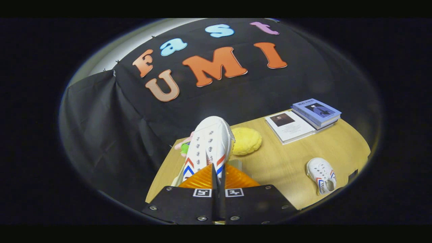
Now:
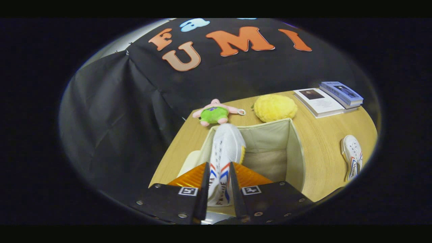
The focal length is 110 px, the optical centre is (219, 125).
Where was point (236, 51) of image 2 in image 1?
[210, 80]
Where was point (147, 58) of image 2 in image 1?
[132, 84]
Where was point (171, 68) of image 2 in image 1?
[154, 97]
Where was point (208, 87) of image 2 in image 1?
[188, 117]
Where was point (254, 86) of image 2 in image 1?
[230, 113]
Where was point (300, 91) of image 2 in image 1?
[271, 117]
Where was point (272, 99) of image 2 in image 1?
[239, 131]
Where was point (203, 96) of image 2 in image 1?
[185, 125]
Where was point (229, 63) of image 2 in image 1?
[205, 93]
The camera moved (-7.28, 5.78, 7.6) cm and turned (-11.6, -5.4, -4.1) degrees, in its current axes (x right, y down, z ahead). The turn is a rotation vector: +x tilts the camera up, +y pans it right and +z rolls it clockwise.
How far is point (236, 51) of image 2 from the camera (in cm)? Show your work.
Same point in image 1: (210, 80)
Lens distortion: too large to triangulate
Depth ≈ 54.7 cm
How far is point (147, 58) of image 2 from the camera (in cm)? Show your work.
Same point in image 1: (132, 84)
Lens distortion: too large to triangulate
Depth ≈ 63.4 cm
